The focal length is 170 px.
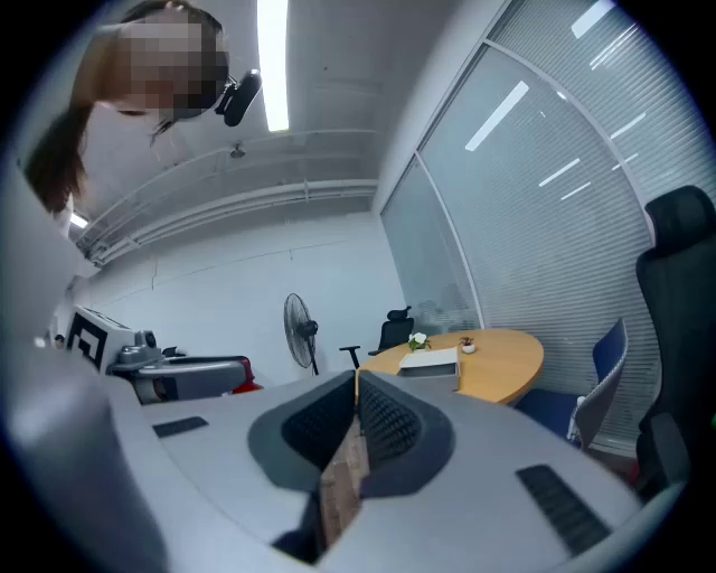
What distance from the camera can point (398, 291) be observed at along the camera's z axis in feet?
7.49

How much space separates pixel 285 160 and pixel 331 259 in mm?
1606

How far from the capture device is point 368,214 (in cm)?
256.4

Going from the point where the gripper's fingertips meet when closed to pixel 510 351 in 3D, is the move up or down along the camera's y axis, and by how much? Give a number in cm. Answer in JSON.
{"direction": "down", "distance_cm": 23.9}

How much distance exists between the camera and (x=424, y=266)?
5.456 feet

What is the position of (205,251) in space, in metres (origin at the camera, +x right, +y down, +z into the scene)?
(-2.418, -0.572, 2.047)

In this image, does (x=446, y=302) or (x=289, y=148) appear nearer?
(x=446, y=302)

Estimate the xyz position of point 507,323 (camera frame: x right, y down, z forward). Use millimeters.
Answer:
(956, 235, 884)

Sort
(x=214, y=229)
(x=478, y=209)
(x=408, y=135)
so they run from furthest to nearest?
(x=214, y=229) > (x=408, y=135) > (x=478, y=209)

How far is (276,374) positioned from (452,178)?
2.74 meters

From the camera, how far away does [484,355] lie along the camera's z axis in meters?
0.67

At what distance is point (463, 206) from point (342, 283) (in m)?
1.65

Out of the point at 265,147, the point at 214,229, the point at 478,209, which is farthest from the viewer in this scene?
the point at 214,229

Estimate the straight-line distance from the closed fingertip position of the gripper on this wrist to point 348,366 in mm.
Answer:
2159

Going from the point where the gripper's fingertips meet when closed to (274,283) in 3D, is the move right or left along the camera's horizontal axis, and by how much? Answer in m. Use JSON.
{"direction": "left", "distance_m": 1.148}

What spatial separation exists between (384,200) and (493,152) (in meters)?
1.52

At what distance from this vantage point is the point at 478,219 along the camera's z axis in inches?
37.83

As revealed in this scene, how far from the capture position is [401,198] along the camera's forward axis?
5.784 ft

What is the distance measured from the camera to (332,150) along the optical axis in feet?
6.94

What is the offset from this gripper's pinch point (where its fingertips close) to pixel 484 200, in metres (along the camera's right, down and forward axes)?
(0.807, -0.614, 0.765)

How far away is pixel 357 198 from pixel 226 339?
114.08 inches

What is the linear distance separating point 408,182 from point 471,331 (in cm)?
152.9

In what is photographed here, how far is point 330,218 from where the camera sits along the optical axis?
2.46m

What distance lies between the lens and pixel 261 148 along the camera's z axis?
1.81 m

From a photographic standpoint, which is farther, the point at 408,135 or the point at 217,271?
the point at 217,271

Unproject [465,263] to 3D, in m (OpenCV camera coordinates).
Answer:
(0.781, -0.181, 1.128)

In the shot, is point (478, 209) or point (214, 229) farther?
point (214, 229)
